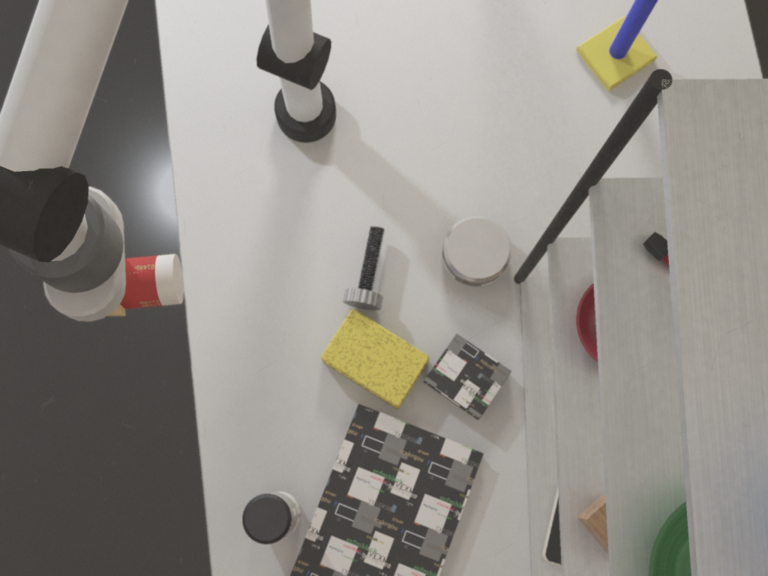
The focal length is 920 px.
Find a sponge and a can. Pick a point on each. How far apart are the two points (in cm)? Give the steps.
Sponge: at (375, 358), depth ≈ 111.9 cm
Can: at (271, 517), depth ≈ 98.3 cm
Offset in the image plane ≈ 19.2 cm
Depth offset = 111.9 - 98.3 = 13.6 cm
Straight-line distance = √(offset in the image plane² + depth offset²) = √(19.2² + 13.6²) = 23.5 cm
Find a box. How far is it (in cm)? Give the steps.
Pixel: (467, 376)
Edge pixels: (439, 357), (495, 395)
Size in pixels = √((495 - 439)² + (395 - 357)²) = 68 px
Physical size ≈ 8.1 cm
Depth = focal length × physical size / size in pixels = 920 × 8.1 / 68 = 109.6 cm
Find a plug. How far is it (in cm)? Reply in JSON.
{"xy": [658, 247], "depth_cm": 75.1}
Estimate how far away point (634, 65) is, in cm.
121.6
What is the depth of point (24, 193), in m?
0.542
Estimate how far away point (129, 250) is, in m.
1.987
